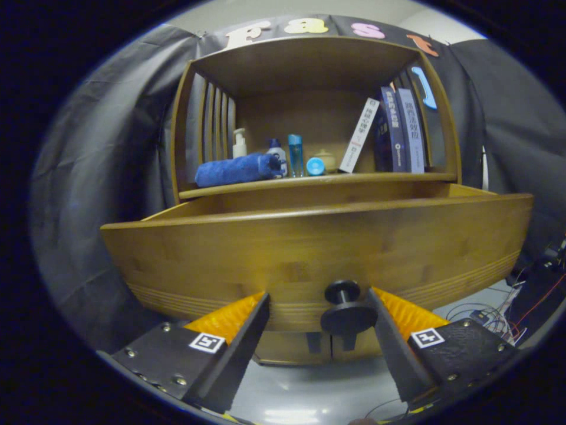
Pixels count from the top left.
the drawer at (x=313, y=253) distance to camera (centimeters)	13
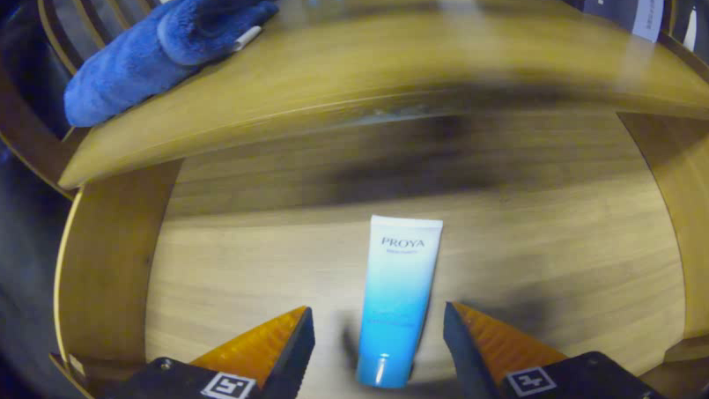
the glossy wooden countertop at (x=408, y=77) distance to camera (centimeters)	11
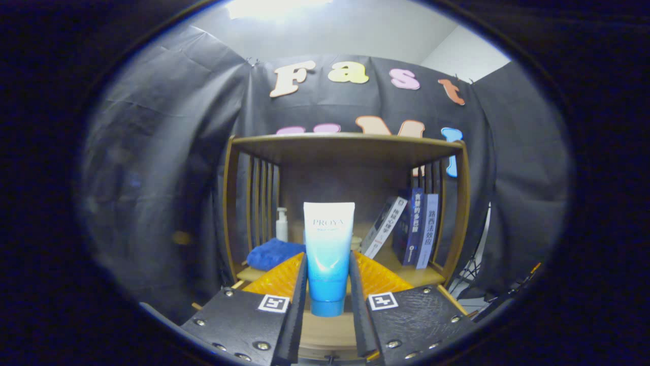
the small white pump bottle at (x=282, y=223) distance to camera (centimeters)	56
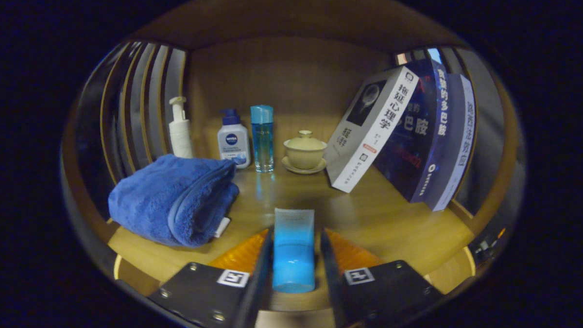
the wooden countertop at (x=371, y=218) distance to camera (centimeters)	17
